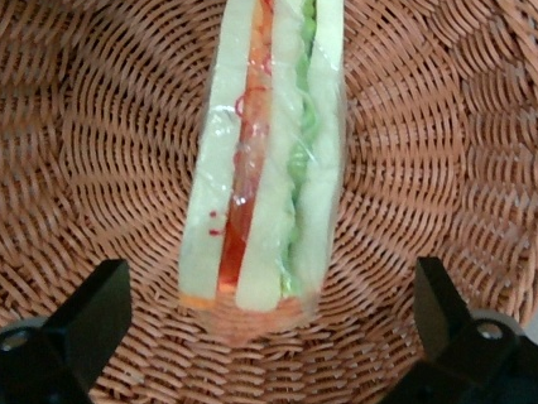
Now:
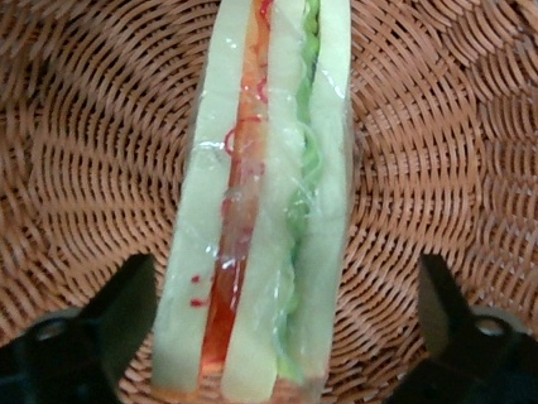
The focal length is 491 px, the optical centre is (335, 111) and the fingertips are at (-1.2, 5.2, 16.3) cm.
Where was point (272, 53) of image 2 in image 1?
[275, 33]
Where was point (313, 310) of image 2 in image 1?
[310, 238]
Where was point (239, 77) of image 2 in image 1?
[246, 53]
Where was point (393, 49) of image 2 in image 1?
[383, 33]
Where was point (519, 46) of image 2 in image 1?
[493, 26]
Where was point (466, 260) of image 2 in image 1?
[453, 224]
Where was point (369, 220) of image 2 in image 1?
[364, 187]
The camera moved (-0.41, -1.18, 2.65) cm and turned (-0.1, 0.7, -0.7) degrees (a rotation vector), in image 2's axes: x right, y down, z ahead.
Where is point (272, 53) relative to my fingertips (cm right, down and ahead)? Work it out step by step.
In image 1: (275, 33)
Lens distortion: small
Corrected for the turn = (275, 33) rotated by (0.1, -0.7, 0.7) degrees = (270, 31)
Disparity in y = 31 − 53 = -22 px
Pixels from centre = 31 − 111 = -80 px
Depth = (focal length × move down − pixels from centre × move ahead) ÷ disparity = (491 × (-1.18) − (-80) × 2.65) ÷ (-22) = (-579.38 − (-212)) ÷ (-22) = -367.38 ÷ (-22) = 16.7 cm
Right of the camera = (x − centre x) × depth ÷ focal length = (272 − 335) × 16.7 ÷ 491 = -2.1 cm
Down from the camera = (y − centre y) × depth ÷ focal length = (53 − 111) × 16.7 ÷ 491 = -2.0 cm
From the fingertips = (right, down, depth) − fingertips = (-2.1, -2.0, 16.7) − (-1.2, 5.2, 16.3) = (-0.9, -7.2, 0.4) cm
Between the fingers? no
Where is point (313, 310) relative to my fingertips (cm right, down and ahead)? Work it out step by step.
In image 1: (310, 238)
Lens distortion: small
Corrected for the turn = (310, 238) rotated by (0.1, -0.7, 0.7) degrees = (302, 237)
Disparity in y = 237 − 310 = -73 px
Pixels from centre = 237 − 111 = 126 px
Depth = (focal length × move down − pixels from centre × move ahead) ÷ disparity = (491 × (-1.18) − 126 × 2.65) ÷ (-73) = (-579.38 − 333.9) ÷ (-73) = -913.28 ÷ (-73) = 12.5 cm
Right of the camera = (x − centre x) × depth ÷ focal length = (313 − 335) × 12.5 ÷ 491 = -0.6 cm
Down from the camera = (y − centre y) × depth ÷ focal length = (310 − 111) × 12.5 ÷ 491 = 5.1 cm
From the fingertips = (right, down, depth) − fingertips = (-0.6, 5.1, 12.5) − (-1.2, 5.2, 16.3) = (0.6, -0.1, -3.8) cm
Between the fingers? maybe
